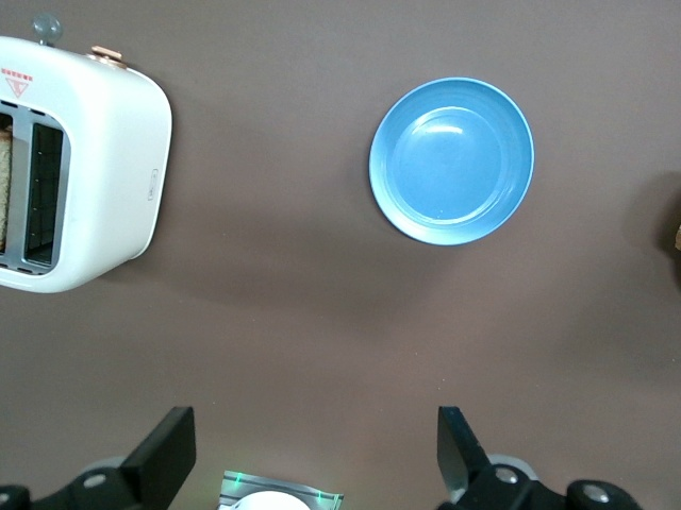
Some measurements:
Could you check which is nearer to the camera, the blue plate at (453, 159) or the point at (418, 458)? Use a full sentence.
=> Weighing the blue plate at (453, 159) against the point at (418, 458) for camera distance, the nearer is the blue plate at (453, 159).
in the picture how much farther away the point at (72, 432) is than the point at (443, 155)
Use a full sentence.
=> Subtracting the depth of the point at (443, 155) from that of the point at (72, 432) gives 4.6 inches.
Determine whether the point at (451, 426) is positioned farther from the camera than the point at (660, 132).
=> nope
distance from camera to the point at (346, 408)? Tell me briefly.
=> The depth of the point at (346, 408) is 24.5 inches.
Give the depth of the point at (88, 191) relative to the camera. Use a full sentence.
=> The distance between the lens and the point at (88, 191) is 14.5 inches.
